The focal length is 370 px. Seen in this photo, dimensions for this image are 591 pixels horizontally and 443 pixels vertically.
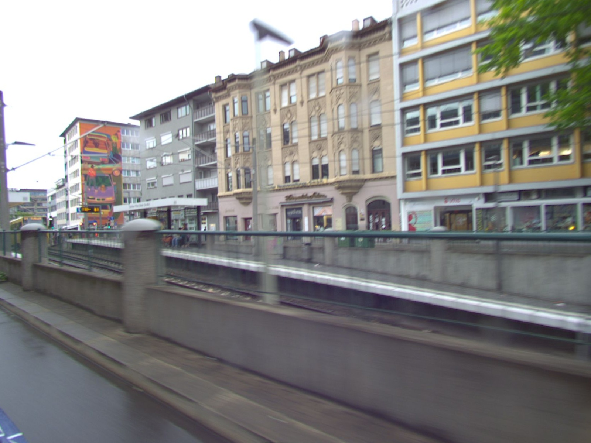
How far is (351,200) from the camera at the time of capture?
3140 centimetres

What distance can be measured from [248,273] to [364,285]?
21.2 feet

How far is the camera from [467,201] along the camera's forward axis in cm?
2614

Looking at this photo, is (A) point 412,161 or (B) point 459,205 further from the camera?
(A) point 412,161

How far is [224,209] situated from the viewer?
40.9 metres

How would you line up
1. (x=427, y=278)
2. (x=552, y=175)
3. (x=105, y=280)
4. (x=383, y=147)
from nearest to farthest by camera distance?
(x=427, y=278) → (x=105, y=280) → (x=552, y=175) → (x=383, y=147)

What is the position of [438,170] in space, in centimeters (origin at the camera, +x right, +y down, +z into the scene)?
(1279, -449, 3367)

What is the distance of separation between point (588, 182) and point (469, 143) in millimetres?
6961

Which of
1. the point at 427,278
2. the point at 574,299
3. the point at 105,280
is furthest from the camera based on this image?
the point at 105,280

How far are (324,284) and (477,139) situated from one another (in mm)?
17929

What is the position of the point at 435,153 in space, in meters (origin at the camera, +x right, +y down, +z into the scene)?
(10.93, -5.16, 29.39)

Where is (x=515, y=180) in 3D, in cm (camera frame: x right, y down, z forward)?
(1410, -255, 2444)

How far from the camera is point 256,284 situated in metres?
16.5

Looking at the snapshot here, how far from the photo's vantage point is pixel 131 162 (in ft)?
248

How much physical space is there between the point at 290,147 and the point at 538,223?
67.6ft

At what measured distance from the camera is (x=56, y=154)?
12539mm

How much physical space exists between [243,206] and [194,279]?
70.5ft

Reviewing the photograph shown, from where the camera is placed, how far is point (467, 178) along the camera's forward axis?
26.1 m

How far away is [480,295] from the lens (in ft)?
36.8

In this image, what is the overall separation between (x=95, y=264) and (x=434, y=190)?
25.0 meters

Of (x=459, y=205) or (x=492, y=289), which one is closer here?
(x=492, y=289)

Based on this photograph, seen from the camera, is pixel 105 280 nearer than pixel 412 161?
Yes

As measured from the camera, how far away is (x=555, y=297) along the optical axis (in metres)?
10.8
